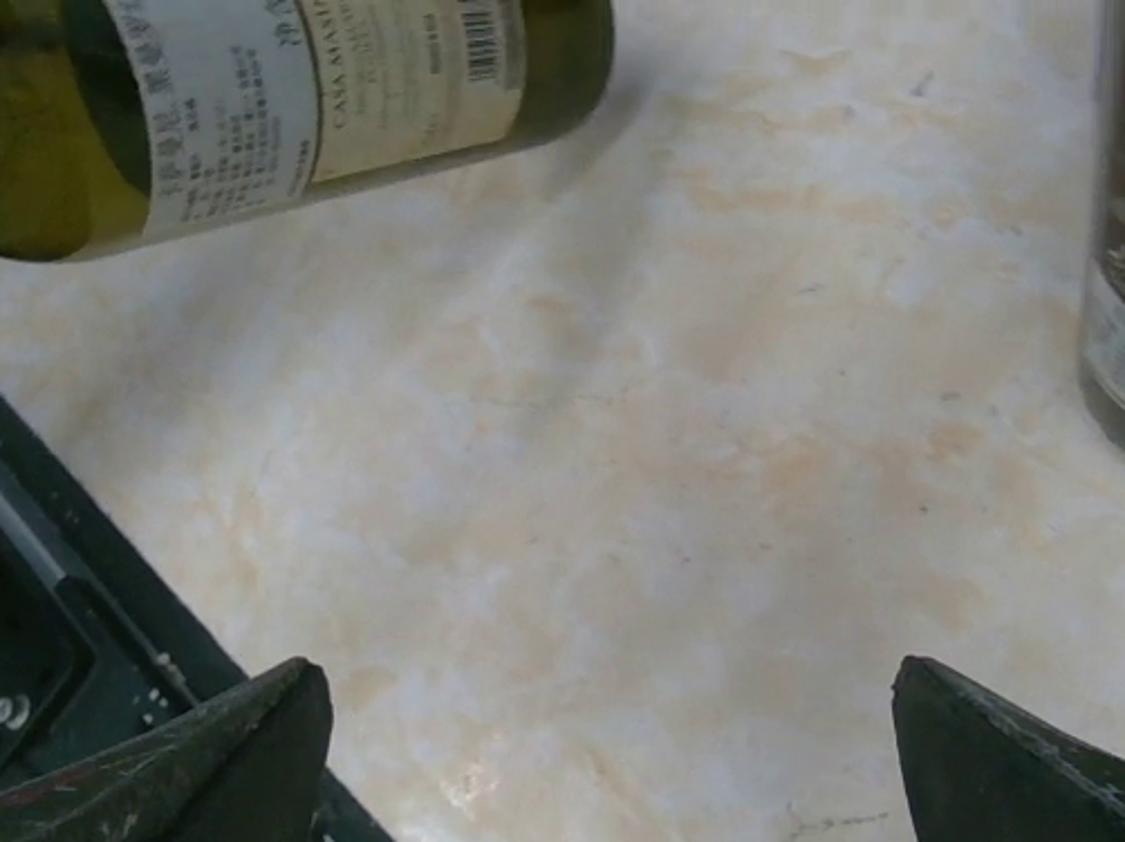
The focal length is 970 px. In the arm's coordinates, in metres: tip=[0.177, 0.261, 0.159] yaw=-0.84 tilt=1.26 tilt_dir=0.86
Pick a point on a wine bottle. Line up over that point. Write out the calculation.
Wine bottle: at (104, 124)
Going straight down, the gripper lands at: (805, 788)
Offset right in the picture ~ -0.107 m
Offset up in the picture ~ 0.122 m
Picture right, in the arm's axes = (cos(yaw), sin(yaw)) = (cos(-0.84), sin(-0.84)) = (0.667, -0.745)
Picture up, in the arm's axes = (-sin(yaw), cos(yaw)) = (0.745, 0.667)
Move = offset right * picture right + offset up * picture up = -0.107 * (0.667, -0.745) + 0.122 * (0.745, 0.667) = (0.020, 0.161) m
New position = tip + move = (0.177, 0.261) + (0.020, 0.161) = (0.197, 0.422) m
Length of the move = sqrt(0.020**2 + 0.161**2) = 0.162 m
Lined up before moving (within 0.02 m)? 0.162 >= 0.02, so no
